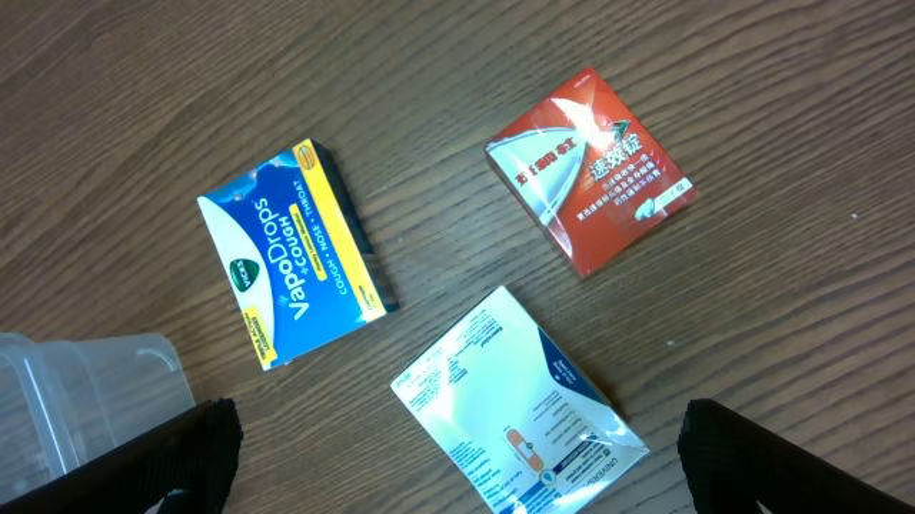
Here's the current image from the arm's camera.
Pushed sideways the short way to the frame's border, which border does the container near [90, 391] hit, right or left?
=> left
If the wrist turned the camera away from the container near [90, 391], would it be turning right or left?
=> right
